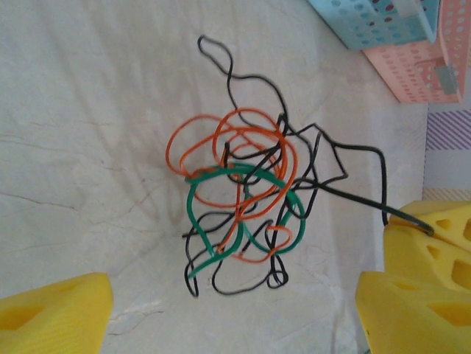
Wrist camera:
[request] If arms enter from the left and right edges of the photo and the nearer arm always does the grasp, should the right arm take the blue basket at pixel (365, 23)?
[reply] yes
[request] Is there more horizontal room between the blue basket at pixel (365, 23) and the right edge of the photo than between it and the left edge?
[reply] no
